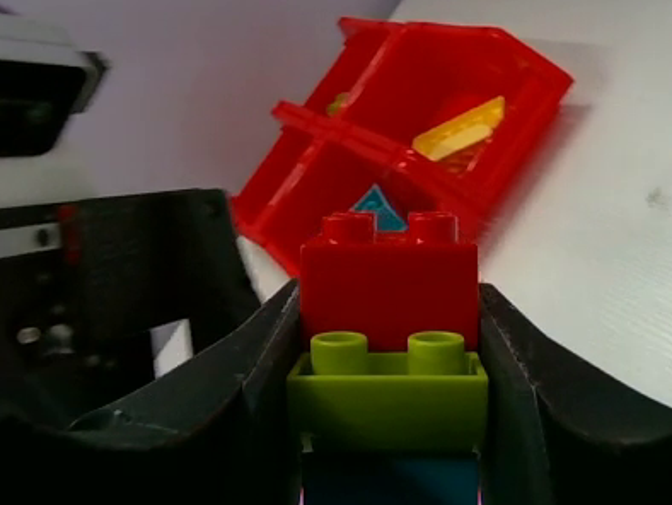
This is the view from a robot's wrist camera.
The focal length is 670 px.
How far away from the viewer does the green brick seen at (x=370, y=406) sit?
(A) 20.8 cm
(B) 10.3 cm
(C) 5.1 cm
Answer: B
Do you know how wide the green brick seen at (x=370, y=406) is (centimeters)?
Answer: 1.6 cm
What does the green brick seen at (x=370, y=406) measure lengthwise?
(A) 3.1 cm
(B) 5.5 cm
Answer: A
